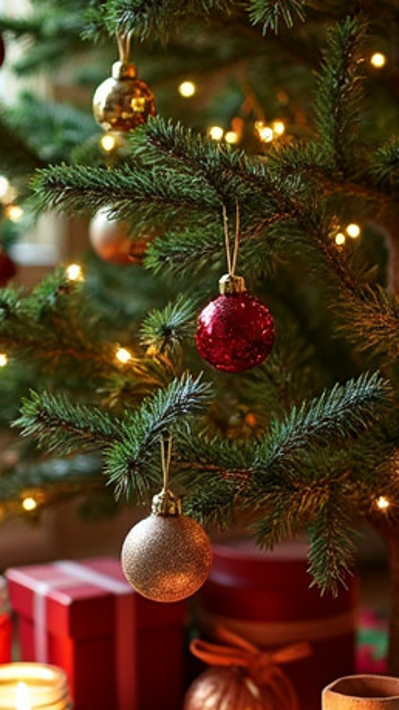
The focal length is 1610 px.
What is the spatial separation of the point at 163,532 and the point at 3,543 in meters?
1.31

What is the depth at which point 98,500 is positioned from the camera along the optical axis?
2029 millimetres

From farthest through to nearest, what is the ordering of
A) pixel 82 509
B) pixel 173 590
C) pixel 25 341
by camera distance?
pixel 82 509 → pixel 25 341 → pixel 173 590

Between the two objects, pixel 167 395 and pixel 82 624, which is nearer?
pixel 167 395

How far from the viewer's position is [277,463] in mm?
1498

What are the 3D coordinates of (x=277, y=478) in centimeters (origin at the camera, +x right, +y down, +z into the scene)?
(7, 12, 151)

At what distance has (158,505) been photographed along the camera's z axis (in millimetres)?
1458

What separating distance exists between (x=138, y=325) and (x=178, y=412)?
1.72 feet

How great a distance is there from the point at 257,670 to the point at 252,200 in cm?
60

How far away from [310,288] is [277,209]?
1.97 ft

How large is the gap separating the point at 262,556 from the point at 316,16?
66 cm

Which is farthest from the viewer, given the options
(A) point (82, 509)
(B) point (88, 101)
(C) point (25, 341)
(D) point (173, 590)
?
(B) point (88, 101)

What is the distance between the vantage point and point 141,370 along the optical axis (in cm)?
165

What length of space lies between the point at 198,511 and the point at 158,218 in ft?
0.94

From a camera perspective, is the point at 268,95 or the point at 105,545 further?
the point at 105,545

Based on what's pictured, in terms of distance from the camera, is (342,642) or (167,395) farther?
(342,642)

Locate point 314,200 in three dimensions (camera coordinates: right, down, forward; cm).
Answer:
(11, -15, 155)

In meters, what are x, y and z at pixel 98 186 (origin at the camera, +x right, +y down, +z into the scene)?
(-0.10, -0.16, 1.53)

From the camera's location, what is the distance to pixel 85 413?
159 centimetres

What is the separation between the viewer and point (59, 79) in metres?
2.70

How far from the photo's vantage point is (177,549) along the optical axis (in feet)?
4.72

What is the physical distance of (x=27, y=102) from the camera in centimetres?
221

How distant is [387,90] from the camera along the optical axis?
186cm
